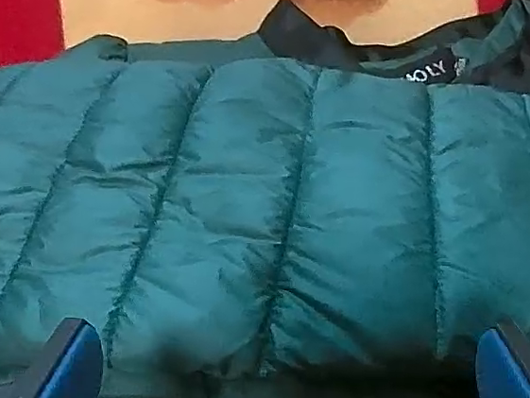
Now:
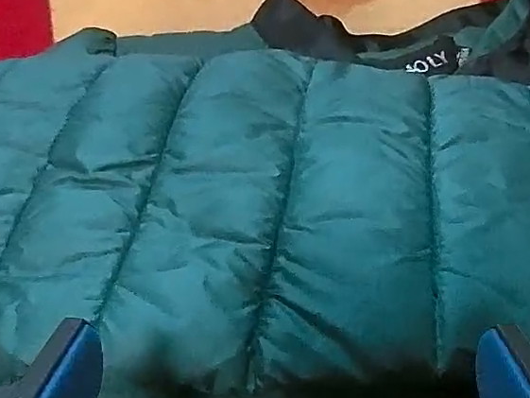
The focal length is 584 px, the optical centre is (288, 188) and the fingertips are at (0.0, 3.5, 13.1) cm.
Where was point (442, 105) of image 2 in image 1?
[441, 112]
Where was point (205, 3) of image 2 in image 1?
[213, 12]
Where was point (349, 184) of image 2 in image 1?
[356, 185]
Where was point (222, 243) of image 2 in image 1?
[236, 239]
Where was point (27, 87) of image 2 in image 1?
[43, 90]
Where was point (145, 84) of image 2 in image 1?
[158, 89]
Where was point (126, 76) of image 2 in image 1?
[139, 81]
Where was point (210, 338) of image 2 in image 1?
[225, 327]
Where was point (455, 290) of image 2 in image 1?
[454, 283]
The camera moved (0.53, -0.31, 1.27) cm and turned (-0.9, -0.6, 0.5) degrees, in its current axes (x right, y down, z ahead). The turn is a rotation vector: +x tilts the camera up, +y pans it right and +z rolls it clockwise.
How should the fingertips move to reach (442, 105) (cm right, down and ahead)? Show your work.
Match in image 1: (441, 112)
Lens distortion: small
Corrected for the turn = (441, 112) rotated by (0.9, 0.6, -0.5) degrees = (447, 101)
Parallax in x = 447 - 442 = 5 px, too small to triangulate
Depth ≈ 22.6 cm
Right of the camera ≈ 6.1 cm
Down from the camera ≈ -3.3 cm
Offset = (right, down, depth) - fingertips = (6.1, -3.3, 22.6) - (0.0, 3.5, 13.1) = (6.1, -6.8, 9.5) cm
If I closed now, would that point be between the fingertips? no
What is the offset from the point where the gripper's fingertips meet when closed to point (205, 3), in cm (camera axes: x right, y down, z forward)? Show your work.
Match in image 1: (213, 12)
Lens distortion: small
Corrected for the turn = (213, 12) rotated by (0.9, 0.6, -0.5) degrees = (217, 3)
Parallax in x = 217 - 205 = 12 px
Pixels from centre = 217 - 288 = -71 px
Depth = (focal length * move right - pixels from centre * move ahead) / parallax = (584 * 0.53 - (-71) * 1.27) / 12 = (309.52 - (-90.17)) / 12 = 399.69 / 12 = 33.3 cm
Right of the camera ≈ -5.0 cm
Down from the camera ≈ -11.0 cm
Offset = (right, down, depth) - fingertips = (-5.0, -11.0, 33.3) - (0.0, 3.5, 13.1) = (-5.0, -14.5, 20.2) cm
If I closed now, would that point be between the fingertips? no
